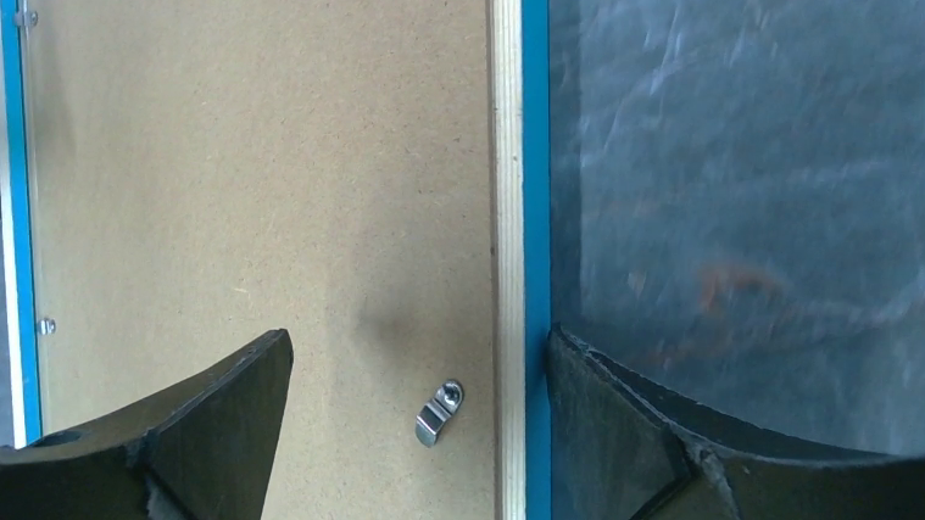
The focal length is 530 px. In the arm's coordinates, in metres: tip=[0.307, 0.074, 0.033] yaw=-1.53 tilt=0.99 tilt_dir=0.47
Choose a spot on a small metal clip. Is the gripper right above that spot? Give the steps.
Small metal clip: pixel (436, 413)
Going straight down, the gripper lands at: (452, 332)
Gap right in the image ≈ -0.005 m
Gap up in the image ≈ -0.026 m
Image right, in the arm's axes = (cos(yaw), sin(yaw)) = (cos(-1.53), sin(-1.53)) = (0.041, -0.999)
Image up, in the arm's axes = (-sin(yaw), cos(yaw)) = (0.999, 0.041)
Move = gap right × image right + gap up × image up = -0.005 × (0.041, -0.999) + (-0.026) × (0.999, 0.041) = (-0.026, 0.004) m
New position = tip + move = (0.307, 0.074) + (-0.026, 0.004) = (0.281, 0.078) m
Distance to move = √((-0.026)² + 0.004²) = 0.026 m
Lined up (within 0.02 m)? 0.026 ≥ 0.02, so no
